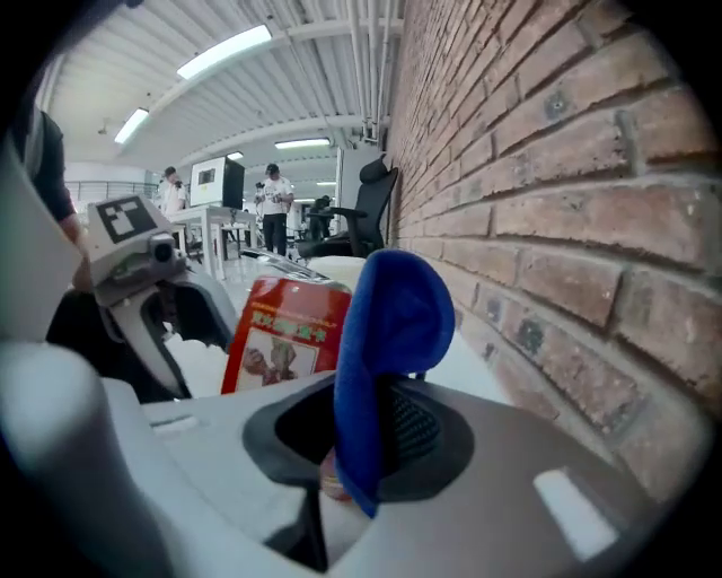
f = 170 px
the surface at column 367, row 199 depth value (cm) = 124.8
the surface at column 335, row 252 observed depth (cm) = 98.4
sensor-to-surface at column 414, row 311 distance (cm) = 10.6
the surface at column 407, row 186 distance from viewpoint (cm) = 84.5
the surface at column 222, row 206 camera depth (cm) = 115.8
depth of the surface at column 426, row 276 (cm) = 10.7
